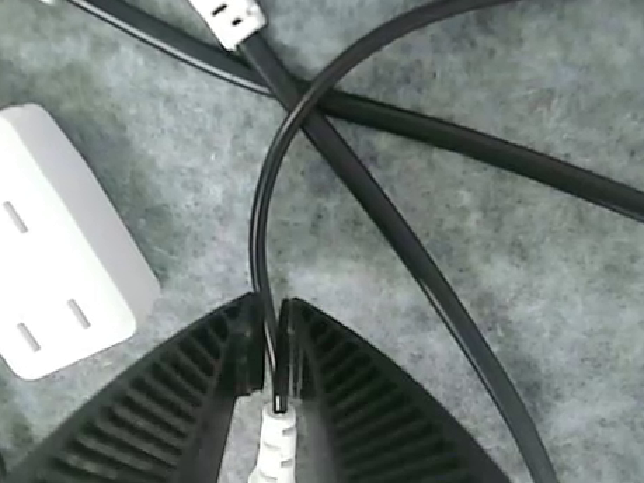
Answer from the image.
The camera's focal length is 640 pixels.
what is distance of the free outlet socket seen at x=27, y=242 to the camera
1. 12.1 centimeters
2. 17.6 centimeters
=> 1
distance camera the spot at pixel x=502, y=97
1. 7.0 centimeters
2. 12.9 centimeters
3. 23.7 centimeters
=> 2
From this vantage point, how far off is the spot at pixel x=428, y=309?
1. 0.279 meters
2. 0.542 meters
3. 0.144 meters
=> 3
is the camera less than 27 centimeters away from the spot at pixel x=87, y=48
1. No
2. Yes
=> 2
